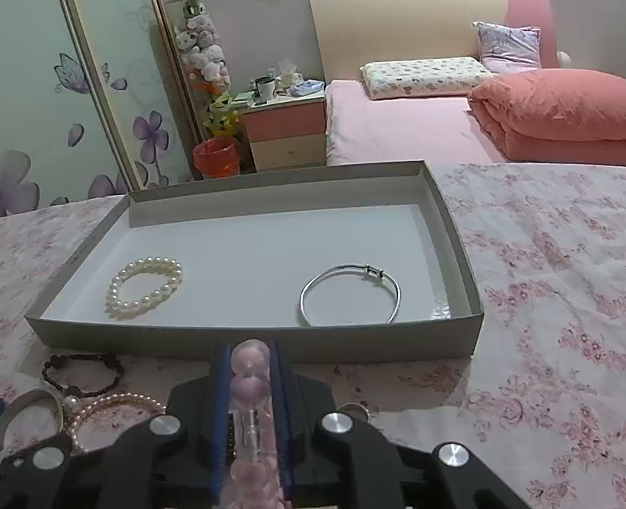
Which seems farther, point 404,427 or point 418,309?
point 418,309

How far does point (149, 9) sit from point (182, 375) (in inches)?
89.51

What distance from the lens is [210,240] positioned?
348mm

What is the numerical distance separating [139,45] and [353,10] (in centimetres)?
117.8

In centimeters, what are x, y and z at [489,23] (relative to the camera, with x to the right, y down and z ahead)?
(107.1, -129.5, 172.6)

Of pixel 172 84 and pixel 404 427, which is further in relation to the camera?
pixel 172 84

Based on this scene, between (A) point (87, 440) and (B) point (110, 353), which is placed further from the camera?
(B) point (110, 353)

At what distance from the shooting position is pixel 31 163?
1.00 meters

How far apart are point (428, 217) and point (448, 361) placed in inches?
5.89

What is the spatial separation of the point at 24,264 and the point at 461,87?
71.20 inches

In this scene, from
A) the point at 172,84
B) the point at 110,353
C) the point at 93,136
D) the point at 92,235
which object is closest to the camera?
the point at 110,353

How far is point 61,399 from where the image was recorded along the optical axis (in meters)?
0.21

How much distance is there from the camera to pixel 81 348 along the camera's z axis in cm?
24.5

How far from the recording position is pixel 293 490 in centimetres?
6.5

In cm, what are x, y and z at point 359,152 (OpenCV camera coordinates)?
(16.2, -33.7, 124.0)

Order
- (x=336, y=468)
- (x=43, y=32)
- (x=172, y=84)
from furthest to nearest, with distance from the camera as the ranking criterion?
(x=172, y=84) > (x=43, y=32) > (x=336, y=468)

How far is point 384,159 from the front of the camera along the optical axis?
1.17 meters

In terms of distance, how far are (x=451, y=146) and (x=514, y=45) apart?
116.3 centimetres

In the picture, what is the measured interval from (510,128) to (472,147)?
162 millimetres

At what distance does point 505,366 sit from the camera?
0.656 ft

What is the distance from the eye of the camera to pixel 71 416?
0.646 feet

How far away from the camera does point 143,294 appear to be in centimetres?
29.6

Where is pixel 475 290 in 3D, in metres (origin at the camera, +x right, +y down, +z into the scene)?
(0.096, 0.020, 0.209)
